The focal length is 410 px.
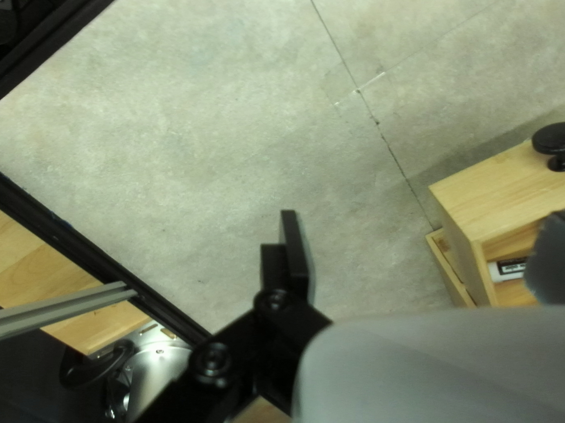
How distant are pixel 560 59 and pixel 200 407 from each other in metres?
0.429

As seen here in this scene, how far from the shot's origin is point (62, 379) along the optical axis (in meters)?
0.544

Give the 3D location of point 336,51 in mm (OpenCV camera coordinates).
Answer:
(44, -131, 349)

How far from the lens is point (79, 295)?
0.379 m

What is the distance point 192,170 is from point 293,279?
0.989ft

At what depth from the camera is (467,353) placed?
7.5cm

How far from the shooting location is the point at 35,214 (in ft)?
1.257

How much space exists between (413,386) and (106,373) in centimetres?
53.5

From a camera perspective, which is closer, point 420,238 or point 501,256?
point 501,256

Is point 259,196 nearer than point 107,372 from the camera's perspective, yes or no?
Yes

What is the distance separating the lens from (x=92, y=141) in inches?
14.25

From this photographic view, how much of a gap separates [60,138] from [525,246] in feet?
1.382

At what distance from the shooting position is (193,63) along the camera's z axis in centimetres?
33.5

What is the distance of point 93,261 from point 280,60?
274 millimetres

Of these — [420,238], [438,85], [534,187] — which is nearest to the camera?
[534,187]

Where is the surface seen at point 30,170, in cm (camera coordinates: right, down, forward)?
(-23.2, -3.8, 36.9)

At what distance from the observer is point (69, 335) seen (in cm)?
51.7

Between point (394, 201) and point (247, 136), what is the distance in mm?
176

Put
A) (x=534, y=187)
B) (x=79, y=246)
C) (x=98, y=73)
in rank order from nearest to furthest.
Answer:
(x=534, y=187), (x=98, y=73), (x=79, y=246)

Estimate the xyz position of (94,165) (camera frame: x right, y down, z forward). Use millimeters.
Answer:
(-174, -43, 376)

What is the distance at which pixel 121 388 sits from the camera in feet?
1.881

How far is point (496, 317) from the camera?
0.272 feet

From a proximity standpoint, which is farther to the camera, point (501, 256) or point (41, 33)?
point (501, 256)
